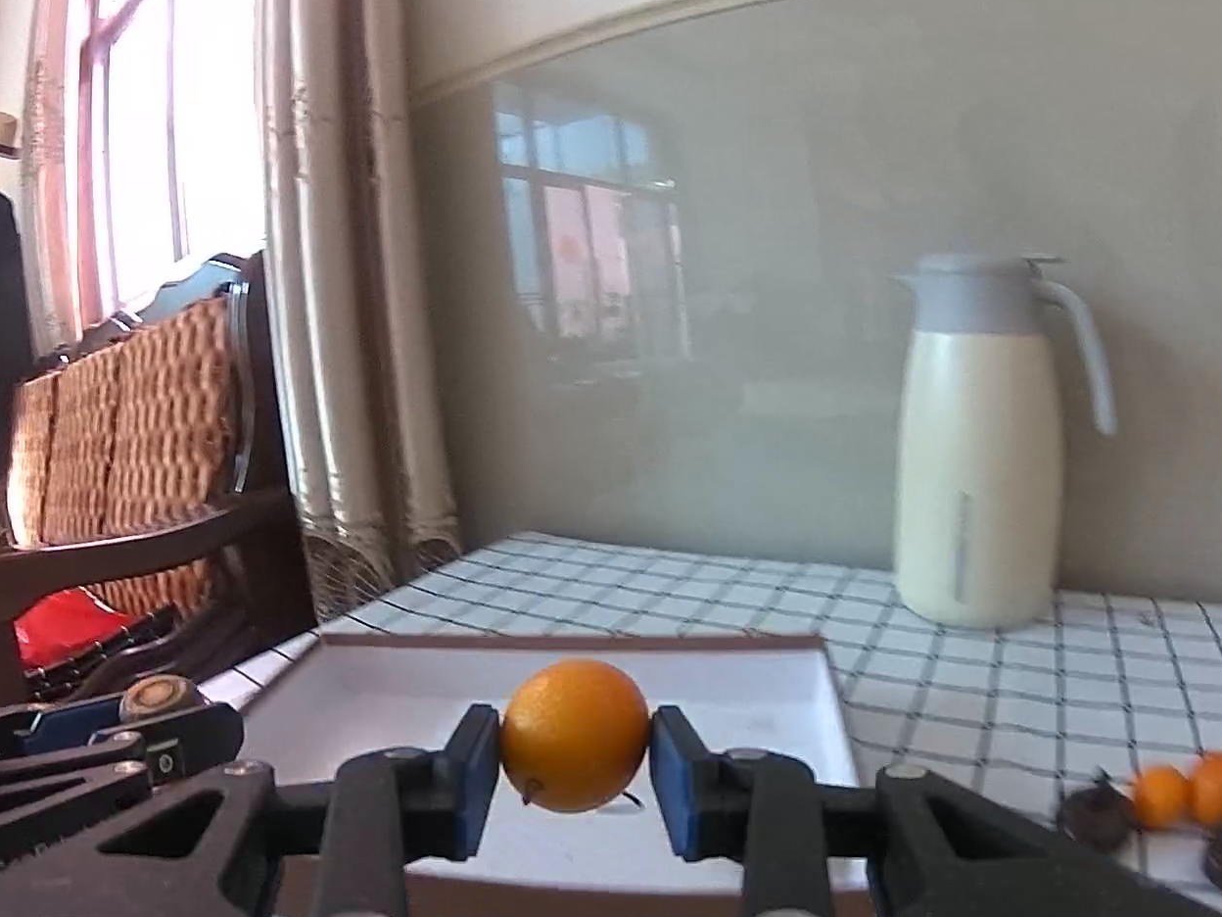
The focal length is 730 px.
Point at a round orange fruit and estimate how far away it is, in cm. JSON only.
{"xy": [577, 735], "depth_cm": 13.0}
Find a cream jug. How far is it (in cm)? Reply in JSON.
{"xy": [981, 463], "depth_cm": 44.9}
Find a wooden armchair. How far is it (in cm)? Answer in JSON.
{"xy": [134, 493], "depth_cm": 105.8}
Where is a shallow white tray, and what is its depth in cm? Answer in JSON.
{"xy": [800, 718], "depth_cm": 40.7}
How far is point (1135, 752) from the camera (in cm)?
31.4
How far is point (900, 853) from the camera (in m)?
0.072
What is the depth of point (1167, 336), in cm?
42.8
